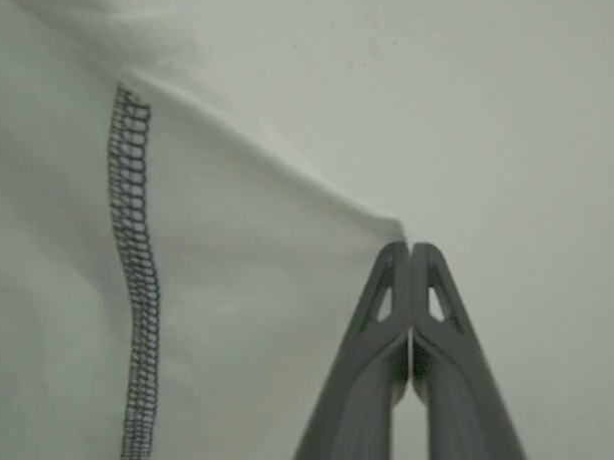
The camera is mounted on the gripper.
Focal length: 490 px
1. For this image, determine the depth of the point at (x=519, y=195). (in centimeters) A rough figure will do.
About 20 cm from the camera.
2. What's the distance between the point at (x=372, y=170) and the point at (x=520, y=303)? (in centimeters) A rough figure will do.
Roughly 9 cm in a straight line.
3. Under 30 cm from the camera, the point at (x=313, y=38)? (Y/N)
Y
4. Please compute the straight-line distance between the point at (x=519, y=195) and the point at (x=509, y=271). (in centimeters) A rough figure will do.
3 cm or so.
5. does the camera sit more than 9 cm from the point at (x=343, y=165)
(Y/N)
Y
